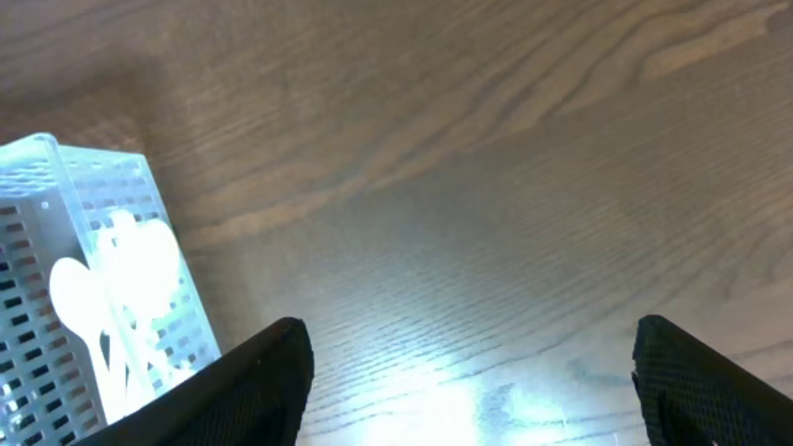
I want to know the distance between the gripper fingertips and the spoon at (79, 301).
Options: 19.6 cm | 40.2 cm
40.2 cm
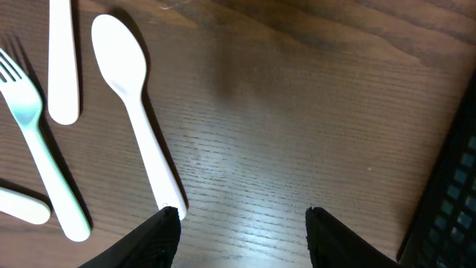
I want to know the distance between the gripper fingertips and the white spoon at (24, 207).
Options: 132.9 cm | 20.9 cm | 38.7 cm | 71.8 cm
20.9 cm
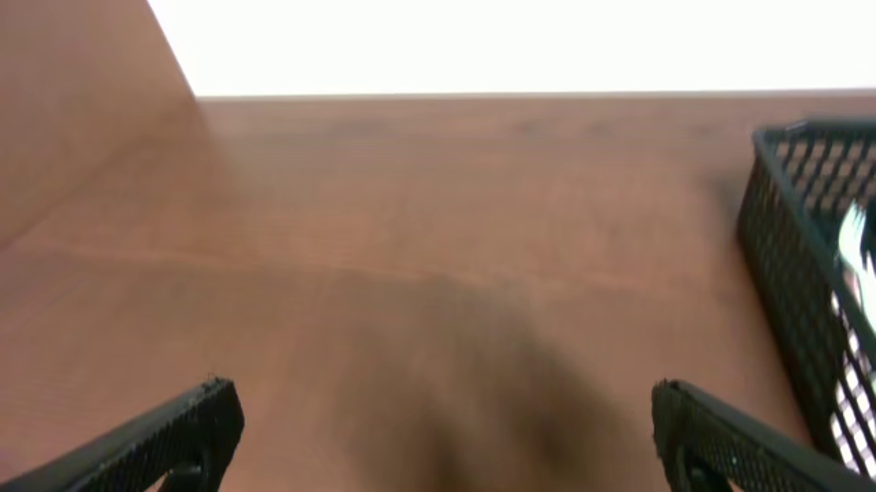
I want to know the distance between the gripper fingertips and the black basket at (813, 172).
Options: 117.4 cm | 81.9 cm | 57.2 cm | 39.9 cm
39.9 cm
